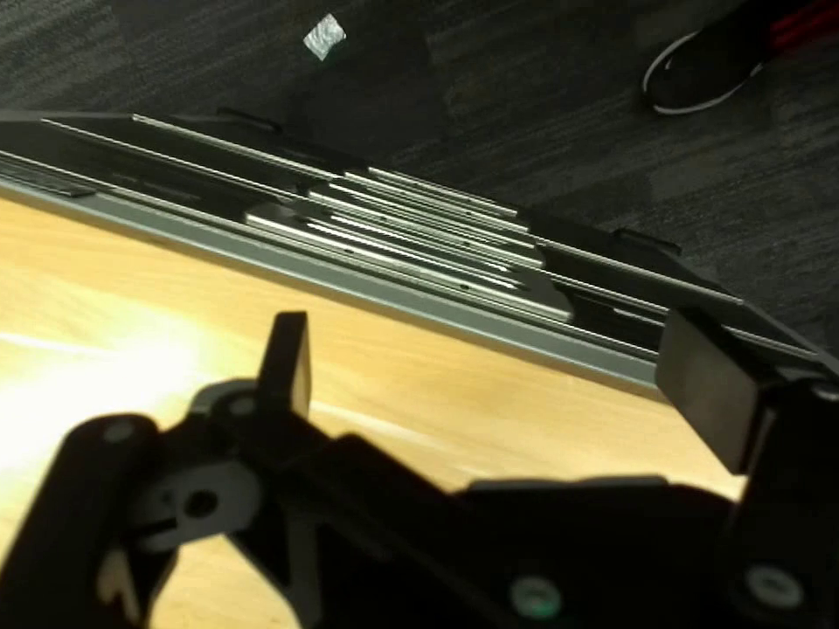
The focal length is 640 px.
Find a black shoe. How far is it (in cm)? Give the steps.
Pixel: (709, 62)
Endpoints: (688, 34), (722, 101)
Size in pixels = √((722 - 688)² + (101 - 34)²) = 75 px
Physical size ≈ 12.9 cm
Distance = focal length · physical size / size in pixels = 640 · 12.9 / 75 = 110.1 cm
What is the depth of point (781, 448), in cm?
9.5
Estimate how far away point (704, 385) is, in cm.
13.8
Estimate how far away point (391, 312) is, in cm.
37.8
